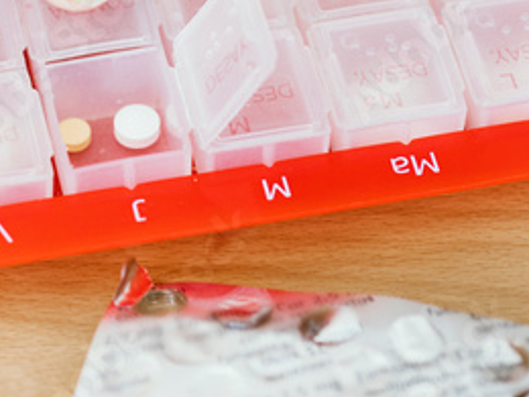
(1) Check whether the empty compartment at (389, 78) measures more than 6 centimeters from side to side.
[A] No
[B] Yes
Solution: A
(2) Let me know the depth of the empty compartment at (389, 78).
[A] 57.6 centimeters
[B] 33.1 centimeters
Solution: B
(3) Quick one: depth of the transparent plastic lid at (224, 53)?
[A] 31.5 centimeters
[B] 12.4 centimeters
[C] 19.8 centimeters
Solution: A
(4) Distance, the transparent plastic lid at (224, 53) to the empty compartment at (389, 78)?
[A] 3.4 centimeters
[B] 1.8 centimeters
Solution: A
